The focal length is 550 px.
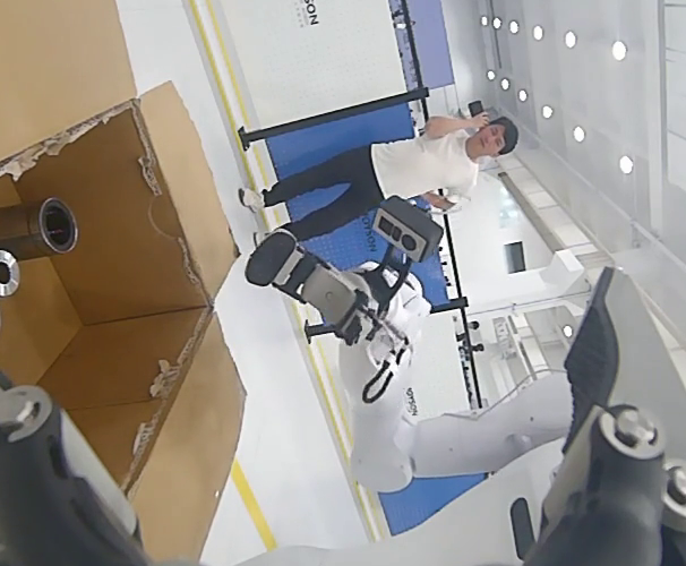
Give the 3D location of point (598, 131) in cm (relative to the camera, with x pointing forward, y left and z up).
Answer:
(768.7, -369.6, 218.2)

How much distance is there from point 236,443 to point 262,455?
235.2 cm

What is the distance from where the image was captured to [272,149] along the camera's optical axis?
128.52 inches

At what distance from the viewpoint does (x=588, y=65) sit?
7.406m

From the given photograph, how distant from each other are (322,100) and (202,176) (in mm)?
2653

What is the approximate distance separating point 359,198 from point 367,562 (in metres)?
2.721

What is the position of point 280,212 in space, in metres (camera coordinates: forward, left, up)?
(3.412, 0.397, 0.446)

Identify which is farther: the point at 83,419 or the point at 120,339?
the point at 120,339

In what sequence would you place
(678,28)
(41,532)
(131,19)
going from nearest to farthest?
(41,532) → (131,19) → (678,28)

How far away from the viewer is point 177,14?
8.720ft

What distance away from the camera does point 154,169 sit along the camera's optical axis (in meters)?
0.516

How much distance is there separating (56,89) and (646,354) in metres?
0.383

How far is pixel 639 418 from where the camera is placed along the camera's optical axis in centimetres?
8.7

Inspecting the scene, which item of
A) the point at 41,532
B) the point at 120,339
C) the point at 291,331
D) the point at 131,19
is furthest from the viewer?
the point at 291,331

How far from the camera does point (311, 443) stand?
3.571 meters

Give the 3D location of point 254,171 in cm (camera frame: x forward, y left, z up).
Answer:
(332.5, 55.0, 68.9)

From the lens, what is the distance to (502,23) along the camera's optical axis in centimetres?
815.4

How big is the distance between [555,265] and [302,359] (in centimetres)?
496.8

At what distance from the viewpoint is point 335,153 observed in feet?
10.643

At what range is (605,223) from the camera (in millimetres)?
7753

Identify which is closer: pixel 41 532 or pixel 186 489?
pixel 41 532

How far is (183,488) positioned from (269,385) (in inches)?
104.76

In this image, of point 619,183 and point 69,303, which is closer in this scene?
point 69,303
